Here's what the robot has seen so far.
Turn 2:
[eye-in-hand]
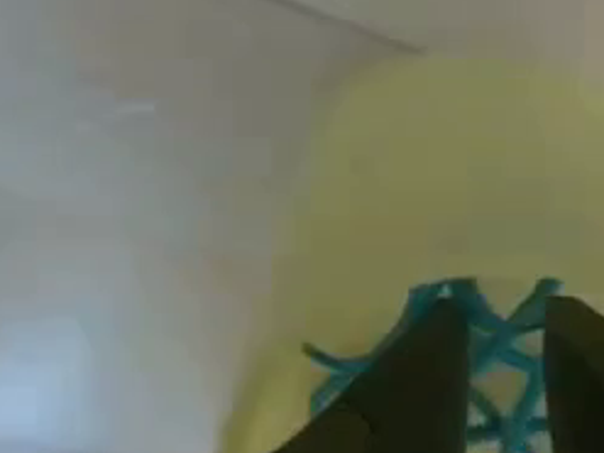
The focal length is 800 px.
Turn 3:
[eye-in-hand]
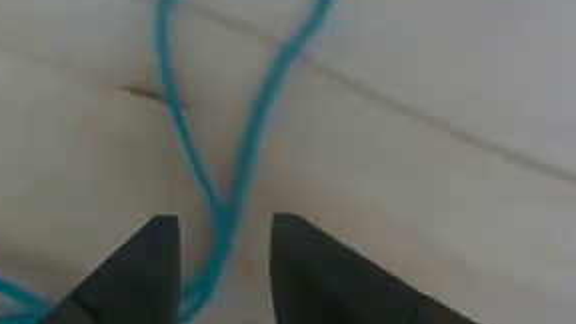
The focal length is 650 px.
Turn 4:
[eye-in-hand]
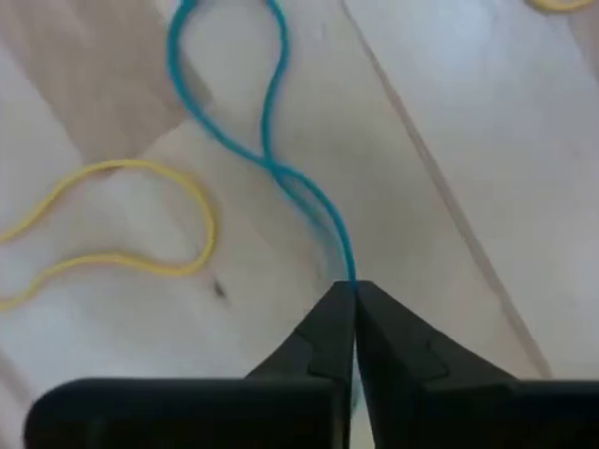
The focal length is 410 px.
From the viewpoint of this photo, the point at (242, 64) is 0.115m away.
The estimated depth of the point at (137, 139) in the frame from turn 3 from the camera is 0.121m.
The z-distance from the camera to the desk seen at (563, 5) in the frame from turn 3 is 0.135m.
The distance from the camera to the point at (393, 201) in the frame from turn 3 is 0.133m.
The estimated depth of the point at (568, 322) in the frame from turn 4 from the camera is 0.119m.
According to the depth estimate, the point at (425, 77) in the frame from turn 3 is 0.131m from the camera.
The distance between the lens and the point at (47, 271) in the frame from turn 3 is 0.120m.
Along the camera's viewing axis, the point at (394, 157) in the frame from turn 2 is 0.125m out.
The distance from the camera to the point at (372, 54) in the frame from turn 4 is 0.109m.
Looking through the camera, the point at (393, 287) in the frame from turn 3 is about 0.082m away.
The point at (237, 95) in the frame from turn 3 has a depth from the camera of 0.124m.
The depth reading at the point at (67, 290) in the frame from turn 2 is 0.138m.
